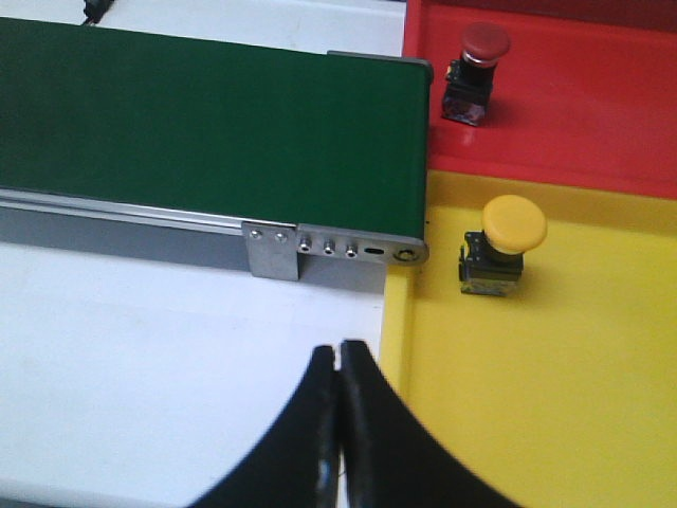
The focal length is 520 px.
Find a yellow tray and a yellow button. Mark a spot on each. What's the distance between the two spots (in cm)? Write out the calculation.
Yellow tray: pixel (546, 383), depth ≈ 33.5 cm
Yellow button: pixel (513, 222), depth ≈ 30.8 cm
Offset across the image ≈ 10.6 cm
Depth offset = 33.5 - 30.8 = 2.7 cm
Total distance = √(offset across the image² + depth offset²) = √(10.6² + 2.7²) = 10.9 cm
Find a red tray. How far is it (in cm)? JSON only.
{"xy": [582, 115], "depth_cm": 45.7}
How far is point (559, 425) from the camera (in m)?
0.322
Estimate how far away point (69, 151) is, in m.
0.332
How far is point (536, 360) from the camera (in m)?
0.343
